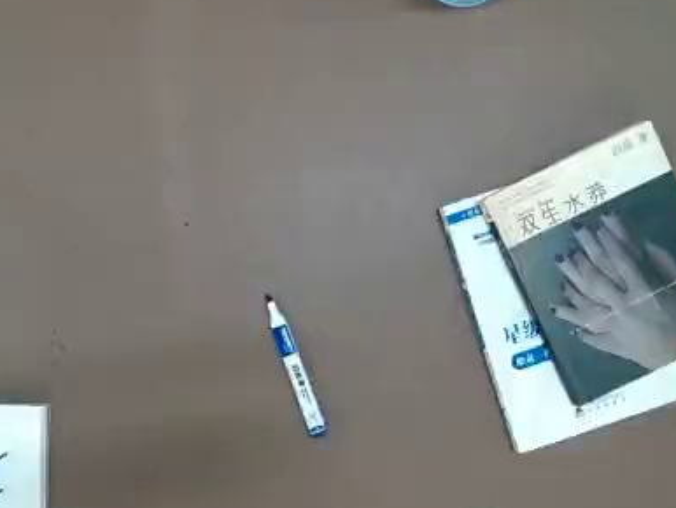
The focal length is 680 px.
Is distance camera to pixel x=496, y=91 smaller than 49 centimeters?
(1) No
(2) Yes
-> (1)
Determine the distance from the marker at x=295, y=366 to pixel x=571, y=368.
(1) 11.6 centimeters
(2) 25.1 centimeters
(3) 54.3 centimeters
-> (2)
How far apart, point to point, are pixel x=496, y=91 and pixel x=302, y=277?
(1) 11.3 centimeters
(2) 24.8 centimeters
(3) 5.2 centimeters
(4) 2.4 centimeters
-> (2)
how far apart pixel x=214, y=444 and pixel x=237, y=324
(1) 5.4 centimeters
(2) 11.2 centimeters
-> (2)
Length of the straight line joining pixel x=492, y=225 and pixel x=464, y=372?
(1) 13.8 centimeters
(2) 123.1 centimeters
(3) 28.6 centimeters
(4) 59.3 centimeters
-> (1)
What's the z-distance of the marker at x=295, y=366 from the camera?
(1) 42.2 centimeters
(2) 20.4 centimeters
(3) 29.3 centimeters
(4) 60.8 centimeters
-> (4)
